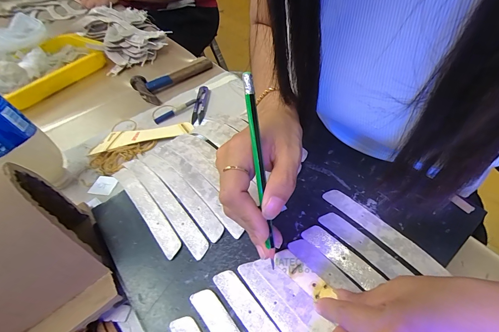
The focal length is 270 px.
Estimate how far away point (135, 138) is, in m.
0.452
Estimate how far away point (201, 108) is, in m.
0.497
